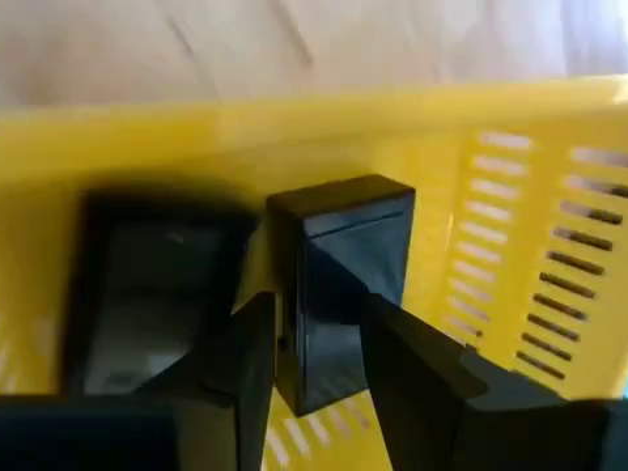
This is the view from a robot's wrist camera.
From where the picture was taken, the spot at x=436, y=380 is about 0.066 meters away.
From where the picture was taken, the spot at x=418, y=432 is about 0.073 meters away.
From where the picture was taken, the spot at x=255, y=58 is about 0.093 meters away.
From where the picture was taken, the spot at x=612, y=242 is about 0.112 meters away.
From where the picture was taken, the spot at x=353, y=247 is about 0.098 meters away.
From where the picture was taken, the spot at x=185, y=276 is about 0.086 meters away.
